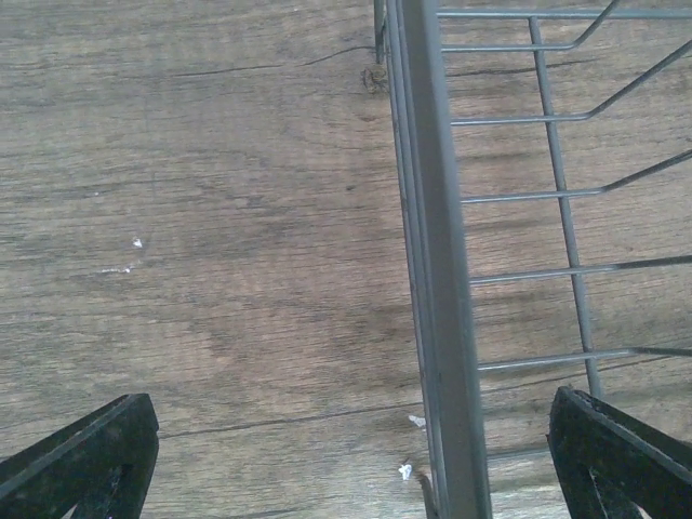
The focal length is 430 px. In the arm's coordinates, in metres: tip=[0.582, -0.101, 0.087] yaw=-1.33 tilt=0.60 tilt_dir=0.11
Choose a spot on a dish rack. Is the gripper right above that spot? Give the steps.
Dish rack: at (409, 45)
Where the gripper would land: (336, 382)
Gap right in the image ≈ 0.005 m
Gap up in the image ≈ 0.059 m
Image right, in the arm's axes = (cos(yaw), sin(yaw)) = (cos(-1.33), sin(-1.33)) = (0.238, -0.971)
Image up, in the arm's axes = (-sin(yaw), cos(yaw)) = (0.971, 0.238)
Move = gap right * image right + gap up * image up = 0.005 * (0.238, -0.971) + 0.059 * (0.971, 0.238) = (0.058, 0.009) m
New position = tip + move = (0.582, -0.101) + (0.058, 0.009) = (0.640, -0.092) m
Length of the move = sqrt(0.058^2 + 0.009^2) = 0.059 m
Lined up (within 0.02 m)? 0.059 >= 0.02, so no
